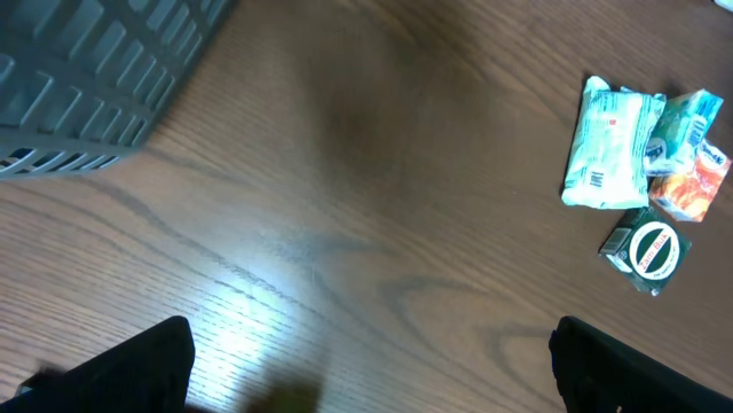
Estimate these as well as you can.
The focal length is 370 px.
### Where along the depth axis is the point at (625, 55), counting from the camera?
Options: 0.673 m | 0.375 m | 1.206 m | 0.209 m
0.375 m

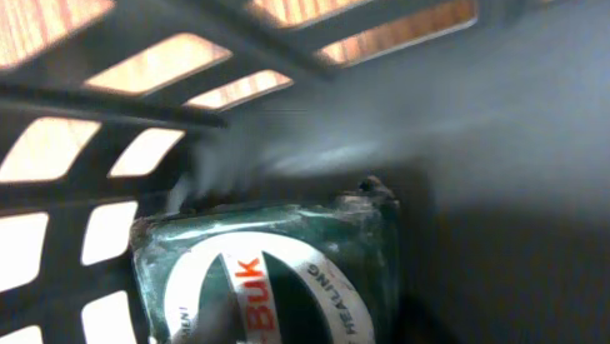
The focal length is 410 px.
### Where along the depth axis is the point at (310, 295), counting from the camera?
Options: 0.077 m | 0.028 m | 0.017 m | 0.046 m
0.077 m

